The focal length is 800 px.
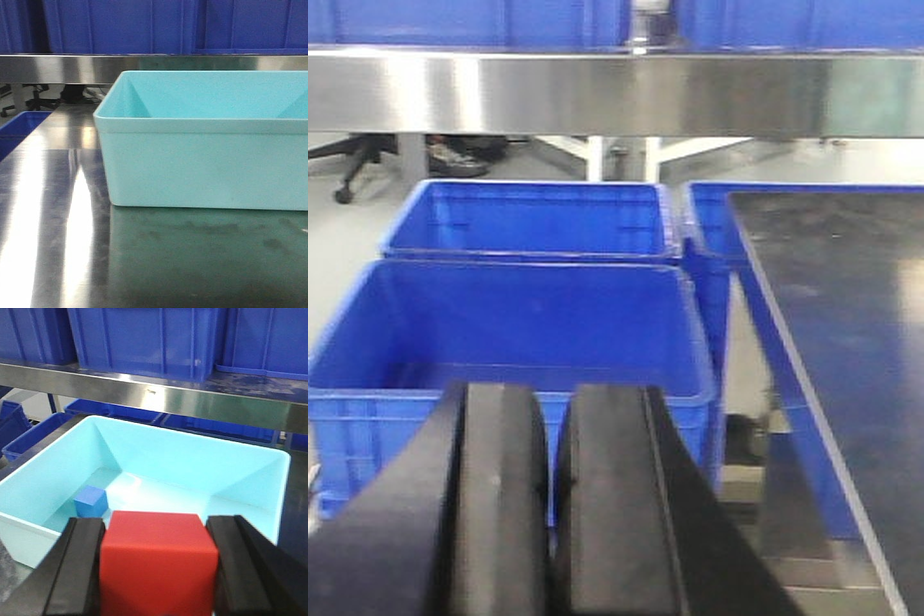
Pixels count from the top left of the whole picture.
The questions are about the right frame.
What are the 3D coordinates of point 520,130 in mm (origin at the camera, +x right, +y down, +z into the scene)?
(-71, -135, 602)

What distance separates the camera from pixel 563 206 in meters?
1.361

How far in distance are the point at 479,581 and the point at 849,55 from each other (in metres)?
0.581

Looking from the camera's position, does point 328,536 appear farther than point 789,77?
No

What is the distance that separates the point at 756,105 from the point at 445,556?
21.96 inches

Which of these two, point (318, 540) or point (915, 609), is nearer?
point (318, 540)

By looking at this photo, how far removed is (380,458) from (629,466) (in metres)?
0.797

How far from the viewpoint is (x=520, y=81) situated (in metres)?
0.580

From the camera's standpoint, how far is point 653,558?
81mm

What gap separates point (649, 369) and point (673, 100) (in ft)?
2.053

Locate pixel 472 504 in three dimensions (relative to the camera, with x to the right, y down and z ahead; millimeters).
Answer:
(-16, 22, 90)

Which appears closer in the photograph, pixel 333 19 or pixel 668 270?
pixel 333 19

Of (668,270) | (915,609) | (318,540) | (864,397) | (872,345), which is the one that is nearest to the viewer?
(318,540)

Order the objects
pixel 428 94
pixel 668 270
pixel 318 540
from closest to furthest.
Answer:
pixel 318 540, pixel 428 94, pixel 668 270

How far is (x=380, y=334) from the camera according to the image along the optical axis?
103.1 cm

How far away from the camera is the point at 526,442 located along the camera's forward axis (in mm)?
102

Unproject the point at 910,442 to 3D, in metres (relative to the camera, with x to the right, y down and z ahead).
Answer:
(0.124, 0.056, 0.366)

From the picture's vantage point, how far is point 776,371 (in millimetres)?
434

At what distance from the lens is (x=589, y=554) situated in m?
0.082

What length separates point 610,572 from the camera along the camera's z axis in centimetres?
8.0

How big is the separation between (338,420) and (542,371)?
385mm

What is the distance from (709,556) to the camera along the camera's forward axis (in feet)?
0.267

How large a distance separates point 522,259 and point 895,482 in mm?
782
